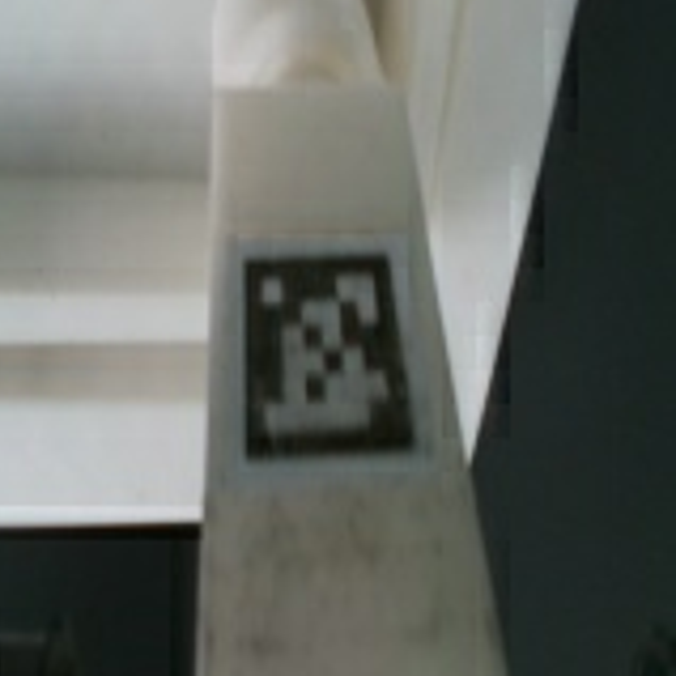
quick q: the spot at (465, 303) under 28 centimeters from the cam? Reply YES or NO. YES
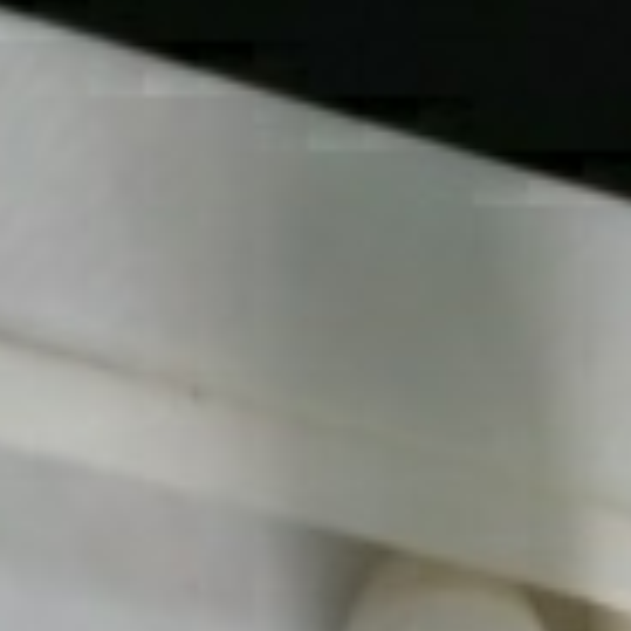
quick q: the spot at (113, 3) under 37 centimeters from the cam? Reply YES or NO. YES
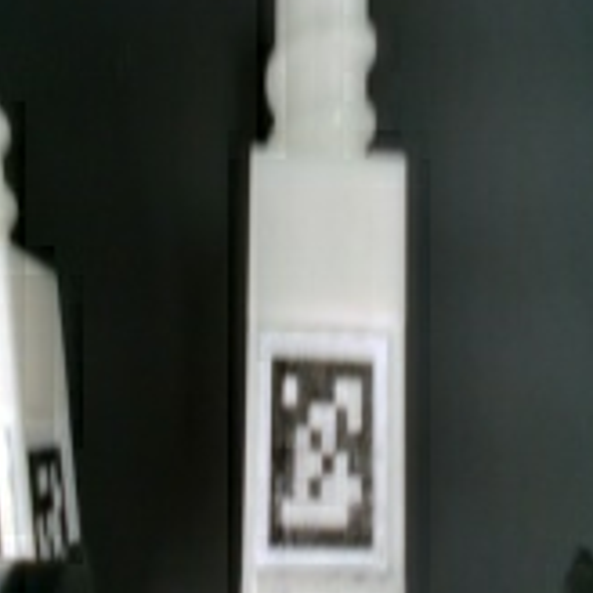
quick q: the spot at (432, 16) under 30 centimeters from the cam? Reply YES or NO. YES
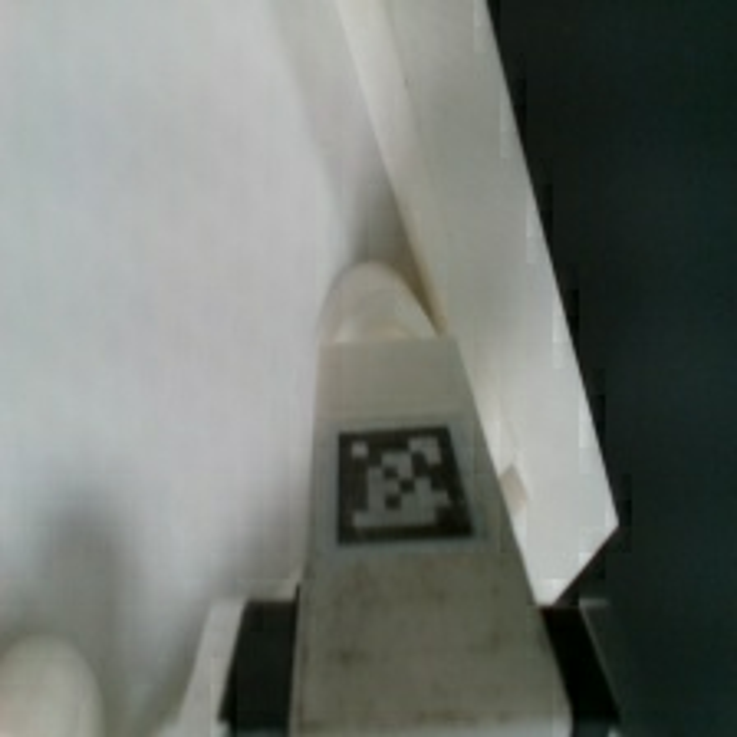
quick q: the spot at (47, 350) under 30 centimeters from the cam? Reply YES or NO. YES
